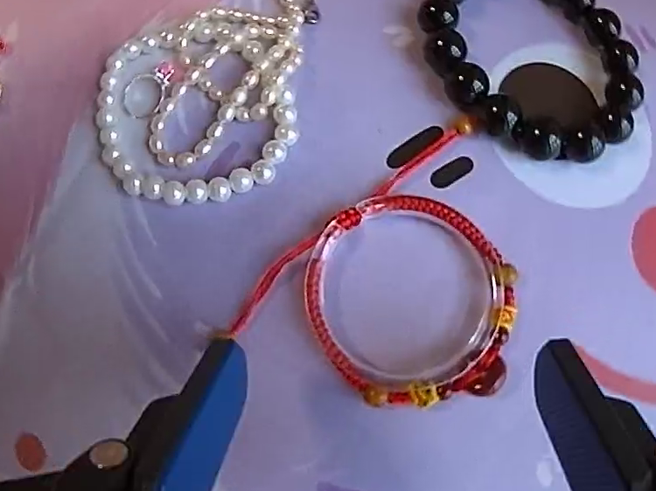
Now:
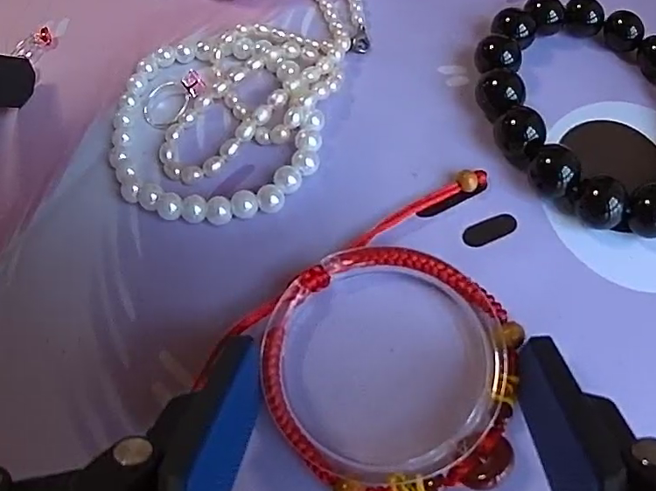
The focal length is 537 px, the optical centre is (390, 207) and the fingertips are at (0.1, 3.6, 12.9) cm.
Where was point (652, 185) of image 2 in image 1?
[582, 119]
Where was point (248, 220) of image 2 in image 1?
[247, 194]
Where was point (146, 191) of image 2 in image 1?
[148, 183]
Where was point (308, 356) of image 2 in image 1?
[342, 286]
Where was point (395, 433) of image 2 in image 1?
[412, 349]
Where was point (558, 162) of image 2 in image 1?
[503, 109]
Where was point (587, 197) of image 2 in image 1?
[530, 136]
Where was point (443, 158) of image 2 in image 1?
[403, 114]
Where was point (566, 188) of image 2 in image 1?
[511, 130]
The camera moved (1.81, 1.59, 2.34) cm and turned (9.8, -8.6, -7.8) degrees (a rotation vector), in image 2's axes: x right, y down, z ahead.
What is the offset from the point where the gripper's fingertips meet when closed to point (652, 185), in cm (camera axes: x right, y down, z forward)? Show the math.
In image 1: (582, 119)
Lens distortion: noticeable, but triangulation still works here
Without the rotation = (582, 119) rotated by (-9.8, 8.6, 7.8) degrees = (681, 243)
Disparity in y = 243 - 185 = 58 px
Pixels from centre = 243 - 207 = 36 px
Depth = (focal length · move down - pixels from centre · move ahead) / disparity = (537 · 1.59 - 36 · 2.34) / 58 = (853.83 - 84.24) / 58 = 769.59 / 58 = 13.3 cm
Right of the camera ≈ 7.1 cm
Down from the camera ≈ -0.6 cm
Offset = (right, down, depth) - fingertips = (7.1, -0.6, 13.3) - (0.1, 3.6, 12.9) = (7.0, -4.2, 0.4) cm
Is that point where the fingertips would close? no
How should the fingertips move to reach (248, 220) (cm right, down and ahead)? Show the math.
In image 1: (247, 194)
Lens distortion: small
Without the rotation = (247, 194) rotated by (-9.8, 8.6, 7.8) degrees = (327, 272)
Disparity in x = 327 - 248 = 79 px
Pixels from centre = 327 - 390 = -63 px
Depth = (focal length · move right - pixels from centre · move ahead) / disparity = (537 · 1.81 - (-63) · 2.34) / 79 = (971.97 - (-147.42)) / 79 = 1119.39 / 79 = 14.2 cm
Right of the camera = (x - centre x) · depth / focal length = (248 - 390) · 14.2 / 537 = -3.8 cm
Down from the camera = (y - centre y) · depth / focal length = (220 - 207) · 14.2 / 537 = 0.3 cm
Offset = (right, down, depth) - fingertips = (-3.8, 0.3, 14.2) - (0.1, 3.6, 12.9) = (-3.9, -3.3, 1.3) cm
Is that point where the fingertips would close? no
